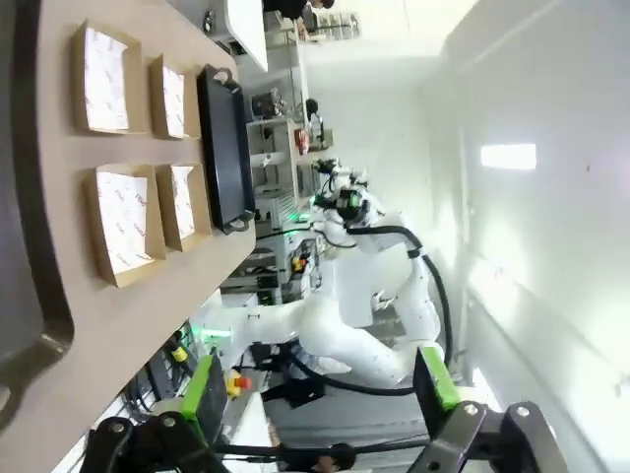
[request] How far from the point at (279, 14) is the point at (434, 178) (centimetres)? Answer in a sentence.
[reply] The vector from the point at (434, 178) to the point at (279, 14) has a length of 291.9 cm.
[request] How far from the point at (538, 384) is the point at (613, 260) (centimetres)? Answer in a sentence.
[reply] The vector from the point at (613, 260) to the point at (538, 384) has a length of 131.1 cm.
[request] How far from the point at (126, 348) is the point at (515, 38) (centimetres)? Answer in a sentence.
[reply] The vector from the point at (515, 38) to the point at (126, 348) has a length of 362.0 cm.
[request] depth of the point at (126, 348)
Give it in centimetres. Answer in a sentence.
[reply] The point at (126, 348) sits 41.2 cm from the camera.
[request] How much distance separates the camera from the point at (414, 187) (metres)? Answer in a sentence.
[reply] The estimated depth of the point at (414, 187) from the camera is 4.751 m.
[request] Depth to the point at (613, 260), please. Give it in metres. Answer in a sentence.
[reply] Looking through the camera, the point at (613, 260) is about 1.683 m away.
